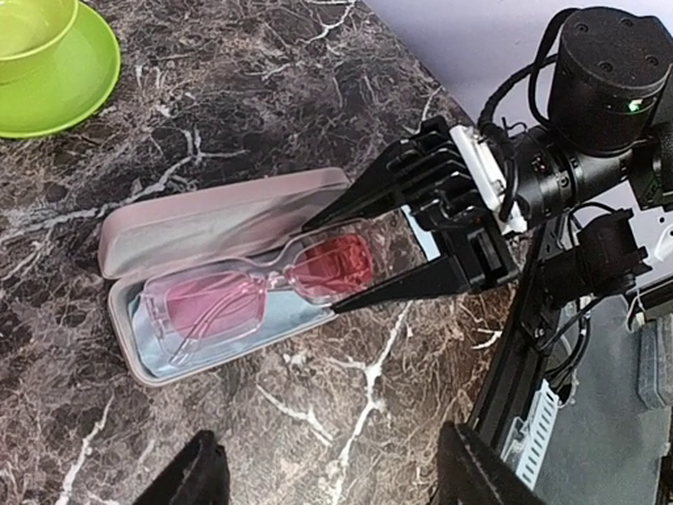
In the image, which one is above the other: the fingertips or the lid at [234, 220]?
the lid at [234, 220]
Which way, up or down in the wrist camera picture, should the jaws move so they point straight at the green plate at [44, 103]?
up
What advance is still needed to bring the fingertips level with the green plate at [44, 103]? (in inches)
8.7 inches
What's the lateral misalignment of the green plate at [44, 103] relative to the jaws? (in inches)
8.2 inches left
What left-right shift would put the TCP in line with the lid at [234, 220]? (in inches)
2.2 inches left
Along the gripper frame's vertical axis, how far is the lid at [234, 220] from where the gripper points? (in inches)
0.9 inches down
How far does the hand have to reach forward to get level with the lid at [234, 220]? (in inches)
6.7 inches
